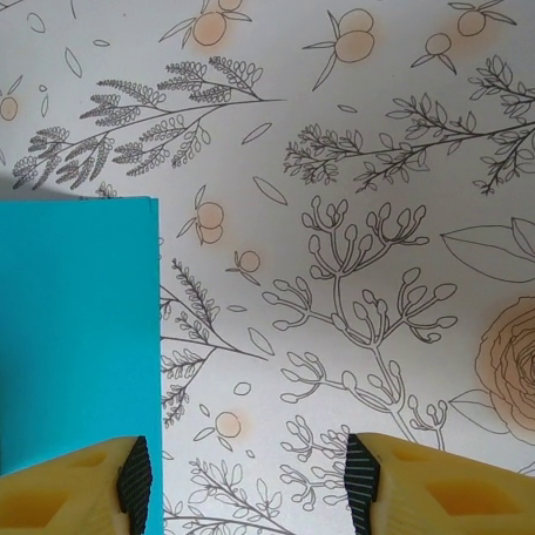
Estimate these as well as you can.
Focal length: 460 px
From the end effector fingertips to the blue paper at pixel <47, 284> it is 10.8 centimeters.
